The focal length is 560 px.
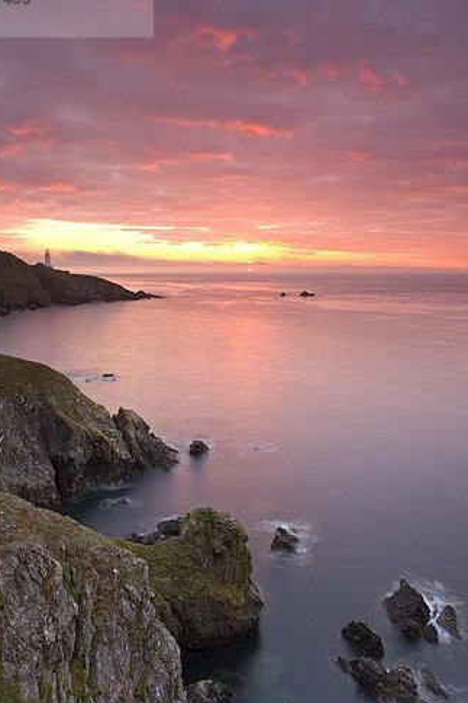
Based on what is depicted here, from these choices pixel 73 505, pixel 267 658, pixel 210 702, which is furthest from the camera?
pixel 73 505

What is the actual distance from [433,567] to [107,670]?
37606 millimetres

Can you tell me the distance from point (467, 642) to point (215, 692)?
2236 cm

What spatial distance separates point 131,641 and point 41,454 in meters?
40.3

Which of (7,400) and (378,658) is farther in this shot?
(7,400)

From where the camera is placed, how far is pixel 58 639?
103 feet

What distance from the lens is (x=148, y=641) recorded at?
119 ft

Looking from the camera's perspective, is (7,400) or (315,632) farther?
(7,400)

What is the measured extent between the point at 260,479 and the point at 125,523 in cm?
2195

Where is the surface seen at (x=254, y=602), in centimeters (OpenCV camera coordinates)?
(180, 2260, 4945)

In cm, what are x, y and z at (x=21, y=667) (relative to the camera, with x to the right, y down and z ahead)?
(-1139, 1693, 2913)

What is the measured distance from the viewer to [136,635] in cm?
3603

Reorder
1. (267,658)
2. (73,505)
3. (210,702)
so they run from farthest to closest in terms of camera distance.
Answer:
(73,505), (267,658), (210,702)

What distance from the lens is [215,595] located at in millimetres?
46812

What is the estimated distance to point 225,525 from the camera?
51.1 m

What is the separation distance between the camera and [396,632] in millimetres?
47768

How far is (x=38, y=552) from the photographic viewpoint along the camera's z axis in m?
33.2

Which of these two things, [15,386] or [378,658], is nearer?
[378,658]

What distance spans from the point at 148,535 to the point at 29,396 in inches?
1082

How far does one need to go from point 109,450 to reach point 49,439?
8.18 m

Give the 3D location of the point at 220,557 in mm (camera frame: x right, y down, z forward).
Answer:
(-1184, 18473, 49258)

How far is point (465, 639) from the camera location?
4705 centimetres

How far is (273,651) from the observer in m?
46.0
